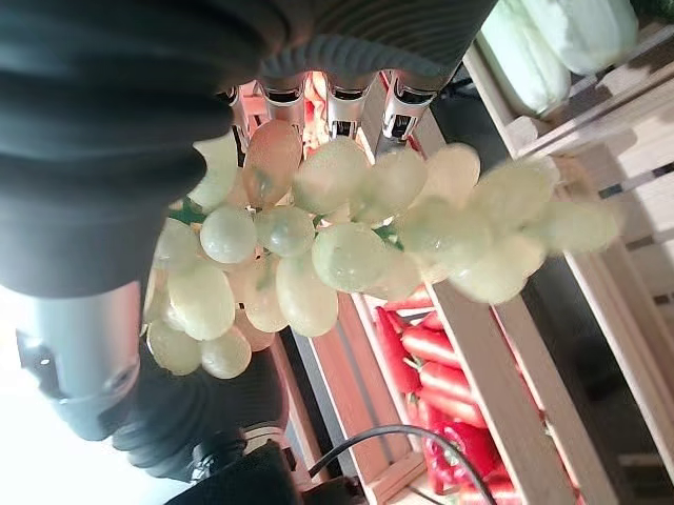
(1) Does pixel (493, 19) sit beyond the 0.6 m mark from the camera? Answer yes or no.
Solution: no
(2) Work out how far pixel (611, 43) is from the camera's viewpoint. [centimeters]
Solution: 31.8
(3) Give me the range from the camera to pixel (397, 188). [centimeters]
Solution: 9.9
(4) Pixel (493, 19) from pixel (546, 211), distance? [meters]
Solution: 0.426
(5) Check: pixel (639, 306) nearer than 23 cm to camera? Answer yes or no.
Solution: no
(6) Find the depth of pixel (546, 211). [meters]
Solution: 0.103
